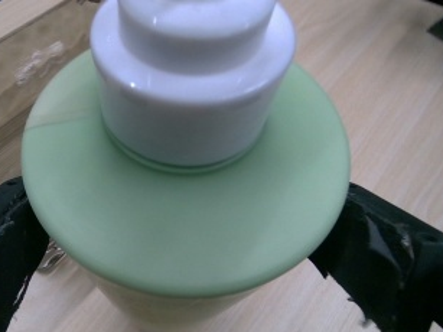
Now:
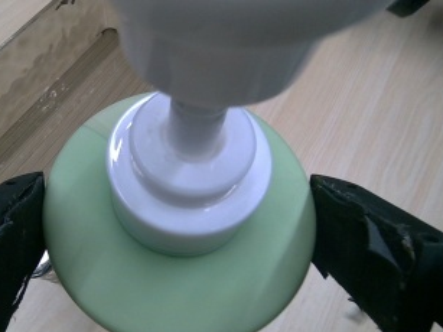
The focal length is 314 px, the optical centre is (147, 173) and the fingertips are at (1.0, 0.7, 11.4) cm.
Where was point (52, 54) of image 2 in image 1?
[72, 46]
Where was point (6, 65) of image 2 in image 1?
[22, 47]
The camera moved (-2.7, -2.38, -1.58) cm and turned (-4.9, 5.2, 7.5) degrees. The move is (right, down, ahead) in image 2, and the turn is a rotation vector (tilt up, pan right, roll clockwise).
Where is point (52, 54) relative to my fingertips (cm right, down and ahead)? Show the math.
In image 1: (72, 46)
Lens distortion: small
With the camera's turn undone = (72, 46) rotated by (4.9, -5.2, -7.5) degrees = (18, 23)
Parallax in x = 18 - 52 = -34 px
Pixels from centre = 18 - 147 = -129 px
Depth = (focal length * move right - pixels from centre * move ahead) / parallax = (314 * (-2.7) - (-129) * (-1.58)) / (-34) = (-847.8 - 203.82) / (-34) = -1051.62 / (-34) = 30.9 cm
Right of the camera = (x - centre x) * depth / focal length = (52 - 147) * 30.9 / 314 = -9.3 cm
Down from the camera = (y - centre y) * depth / focal length = (54 - 173) * 30.9 / 314 = -11.7 cm
Offset = (right, down, depth) - fingertips = (-9.3, -11.7, 30.9) - (1.0, 0.7, 11.4) = (-10.3, -12.4, 19.5) cm
If I closed now, would that point be between the fingertips? no
